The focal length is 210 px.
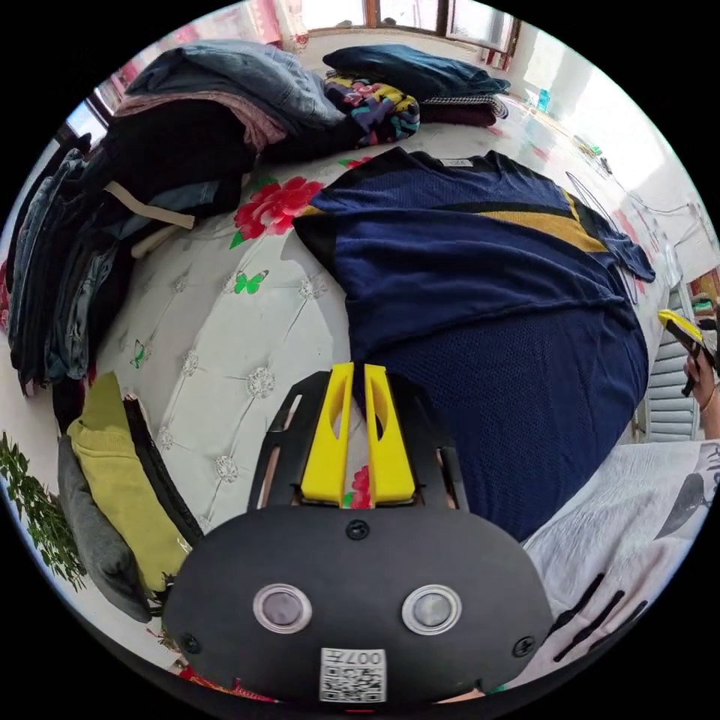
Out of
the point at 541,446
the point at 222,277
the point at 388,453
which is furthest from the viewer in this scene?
the point at 222,277

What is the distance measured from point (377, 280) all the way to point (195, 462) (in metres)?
0.327

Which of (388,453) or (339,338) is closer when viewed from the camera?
(388,453)

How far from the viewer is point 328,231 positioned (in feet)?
0.748

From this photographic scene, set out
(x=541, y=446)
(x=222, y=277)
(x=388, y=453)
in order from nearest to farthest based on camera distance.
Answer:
(x=388, y=453) < (x=541, y=446) < (x=222, y=277)

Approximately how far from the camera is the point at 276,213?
0.841ft

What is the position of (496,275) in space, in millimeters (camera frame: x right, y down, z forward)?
(164, -109, 213)

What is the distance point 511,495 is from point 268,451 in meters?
0.262

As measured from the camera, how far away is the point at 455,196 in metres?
0.237

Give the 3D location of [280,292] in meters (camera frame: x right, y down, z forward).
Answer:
(-0.099, -0.087, 0.235)

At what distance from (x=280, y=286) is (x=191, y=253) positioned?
21.7 centimetres

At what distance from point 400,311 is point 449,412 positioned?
0.114m

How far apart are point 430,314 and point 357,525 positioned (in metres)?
0.199

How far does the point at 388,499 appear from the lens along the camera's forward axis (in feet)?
0.198

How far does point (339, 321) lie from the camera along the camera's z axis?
225 millimetres

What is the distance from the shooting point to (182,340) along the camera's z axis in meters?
0.237

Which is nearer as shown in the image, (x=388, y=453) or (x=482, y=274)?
(x=388, y=453)

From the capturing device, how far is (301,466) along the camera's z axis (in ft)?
0.220

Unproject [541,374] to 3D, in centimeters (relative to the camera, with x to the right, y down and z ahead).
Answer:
(21.4, 1.2, 19.6)

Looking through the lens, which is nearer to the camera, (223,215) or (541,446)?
(541,446)

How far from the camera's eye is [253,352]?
0.746 feet

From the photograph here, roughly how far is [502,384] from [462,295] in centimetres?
10.7

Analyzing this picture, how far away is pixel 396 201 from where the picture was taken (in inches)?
9.43
